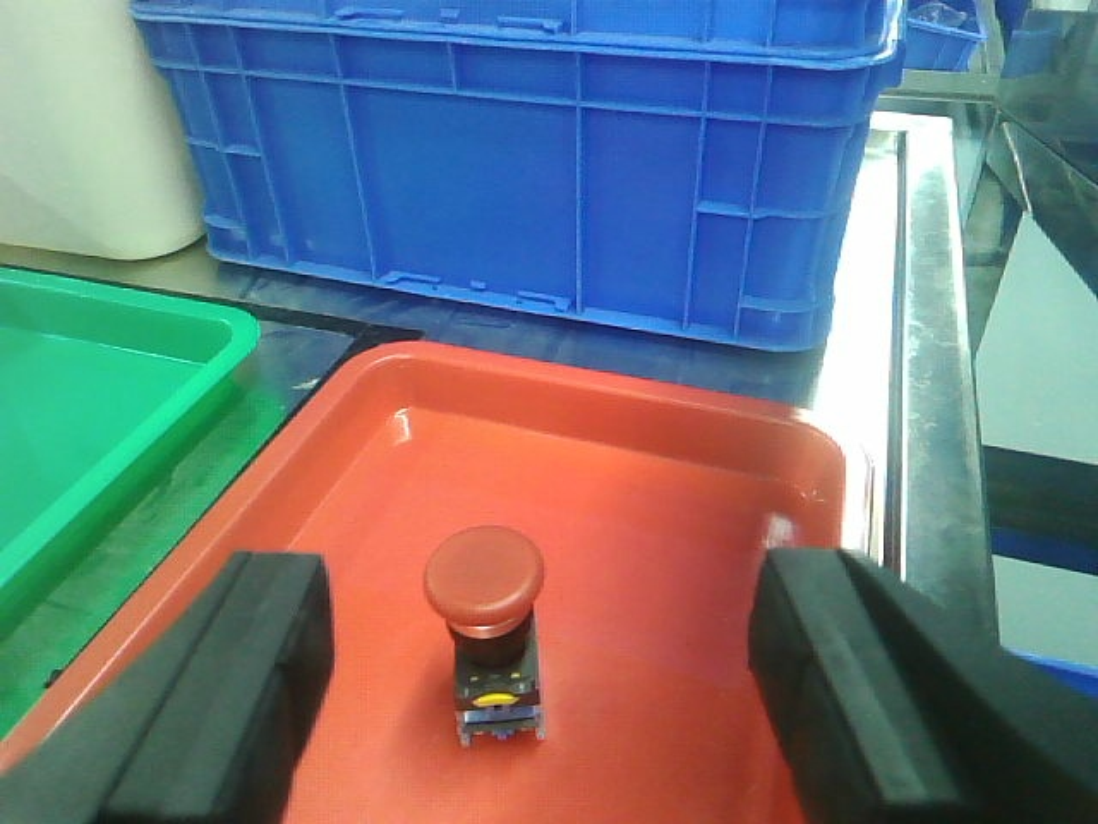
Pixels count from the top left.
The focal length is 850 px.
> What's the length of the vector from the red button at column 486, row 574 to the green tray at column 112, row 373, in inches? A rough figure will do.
13 inches.
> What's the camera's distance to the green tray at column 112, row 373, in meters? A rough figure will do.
0.49 meters.
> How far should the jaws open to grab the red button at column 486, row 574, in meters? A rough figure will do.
0.04 meters.
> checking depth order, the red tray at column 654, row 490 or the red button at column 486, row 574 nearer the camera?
The red button.
